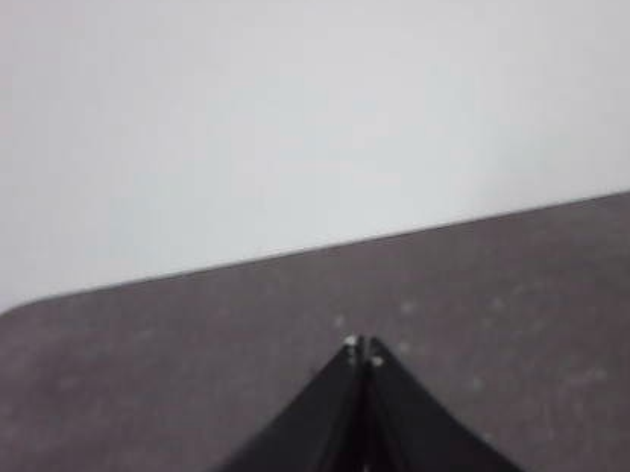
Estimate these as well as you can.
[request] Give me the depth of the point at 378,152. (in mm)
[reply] About 774 millimeters
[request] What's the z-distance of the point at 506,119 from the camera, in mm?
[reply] About 770 millimeters
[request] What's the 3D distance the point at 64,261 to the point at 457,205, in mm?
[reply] About 451 millimeters
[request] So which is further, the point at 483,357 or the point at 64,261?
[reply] The point at 64,261
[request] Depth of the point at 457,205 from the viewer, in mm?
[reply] About 801 millimeters
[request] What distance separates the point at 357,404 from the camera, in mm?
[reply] About 111 millimeters
